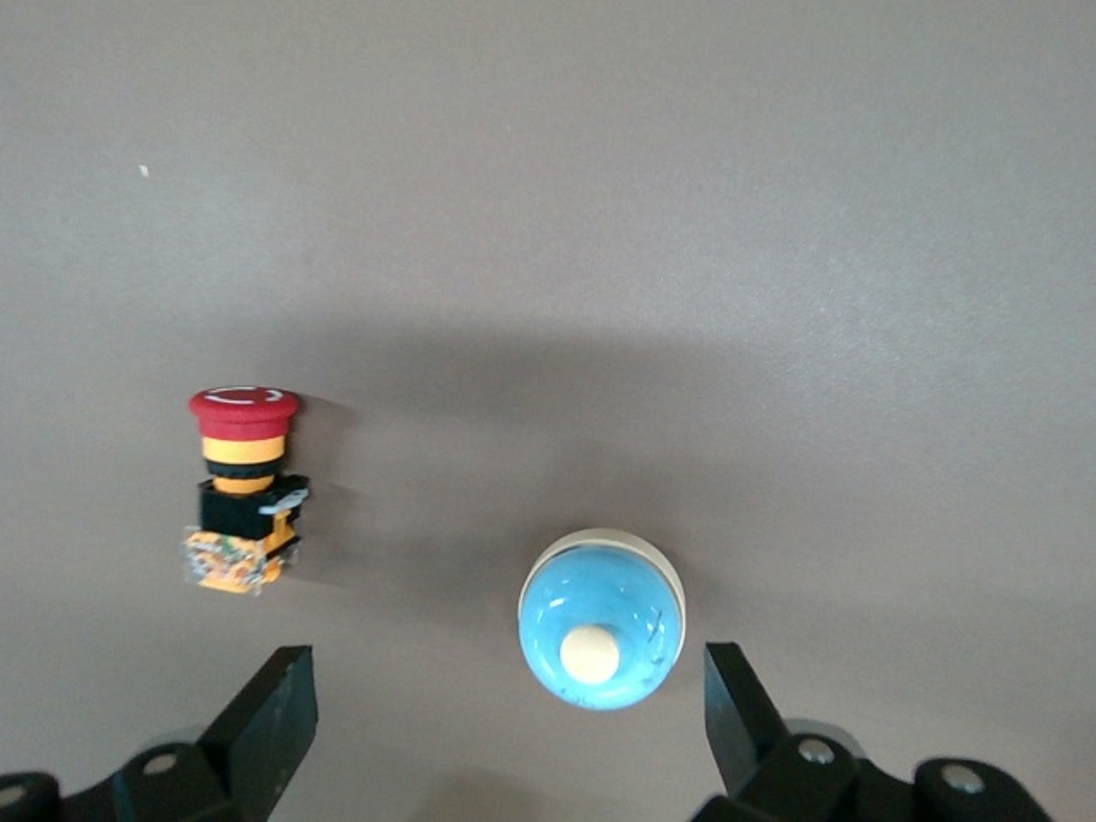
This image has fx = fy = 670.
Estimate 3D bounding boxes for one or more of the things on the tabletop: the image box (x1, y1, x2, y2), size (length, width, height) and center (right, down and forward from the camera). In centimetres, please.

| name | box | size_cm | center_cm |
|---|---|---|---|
| blue dome push button | [519, 529, 685, 711] | [5.7, 5.5, 4.1] | [2.0, 7.4, 24.0] |
| red emergency stop button | [190, 387, 300, 442] | [3.2, 1.7, 3.3] | [-11.5, 0.0, 26.0] |

